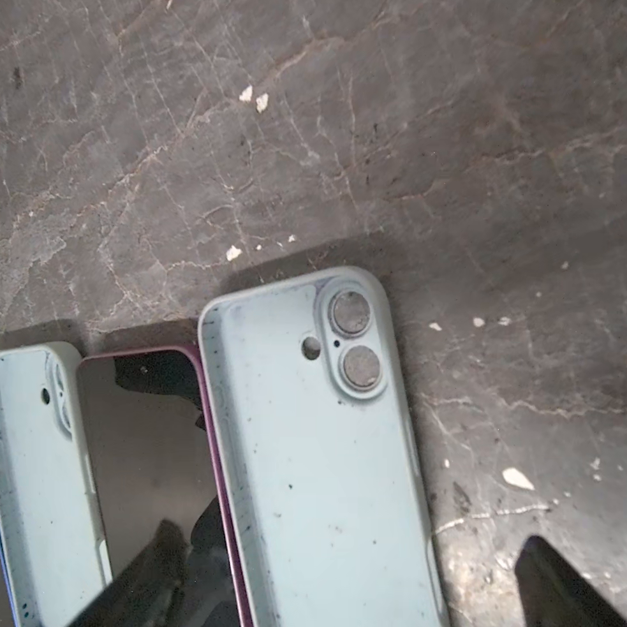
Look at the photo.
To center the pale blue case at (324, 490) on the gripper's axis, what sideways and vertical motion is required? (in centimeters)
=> Left by 0.8 centimeters, down by 3.7 centimeters.
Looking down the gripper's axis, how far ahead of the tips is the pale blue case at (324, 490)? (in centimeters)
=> About 4.9 centimeters.
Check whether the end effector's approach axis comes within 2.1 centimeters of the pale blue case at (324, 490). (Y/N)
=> N.
